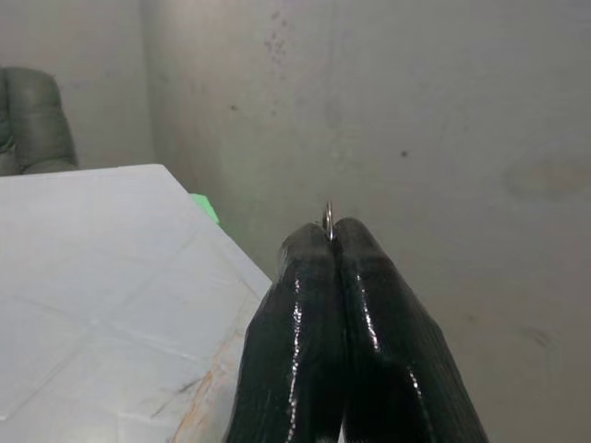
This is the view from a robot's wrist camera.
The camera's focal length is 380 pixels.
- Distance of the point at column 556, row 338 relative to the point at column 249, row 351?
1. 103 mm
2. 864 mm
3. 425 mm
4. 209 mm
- 3. 425 mm
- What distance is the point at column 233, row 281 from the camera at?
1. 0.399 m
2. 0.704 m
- 1. 0.399 m
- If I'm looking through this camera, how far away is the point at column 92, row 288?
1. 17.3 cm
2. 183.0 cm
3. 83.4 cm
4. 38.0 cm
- 4. 38.0 cm
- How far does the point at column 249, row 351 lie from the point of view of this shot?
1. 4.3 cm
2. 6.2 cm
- 2. 6.2 cm
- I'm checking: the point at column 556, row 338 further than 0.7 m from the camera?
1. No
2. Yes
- 1. No
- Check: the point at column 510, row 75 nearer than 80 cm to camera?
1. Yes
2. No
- 1. Yes
